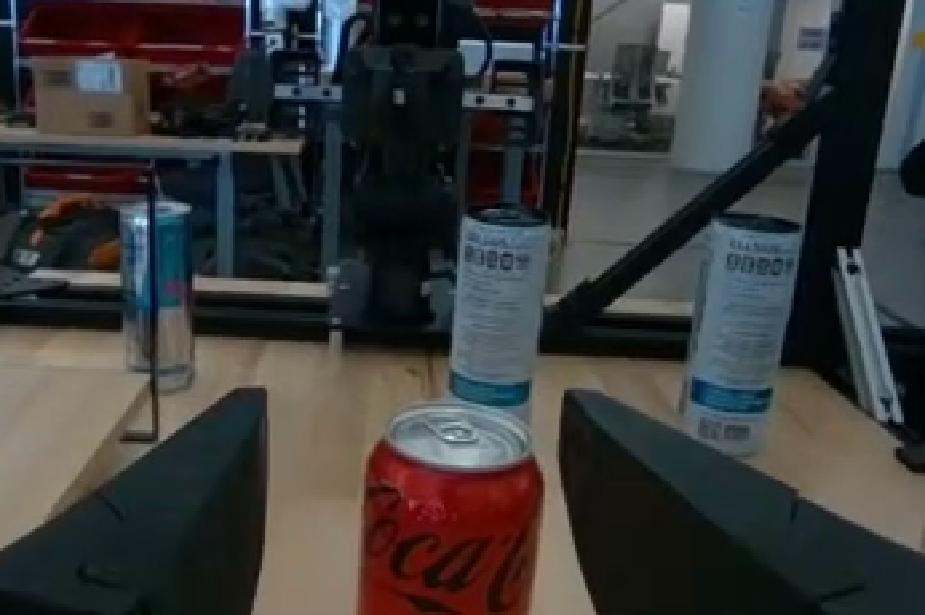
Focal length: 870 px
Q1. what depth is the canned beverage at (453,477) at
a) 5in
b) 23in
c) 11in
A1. c)

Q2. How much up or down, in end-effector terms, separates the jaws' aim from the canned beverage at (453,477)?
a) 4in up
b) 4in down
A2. b)

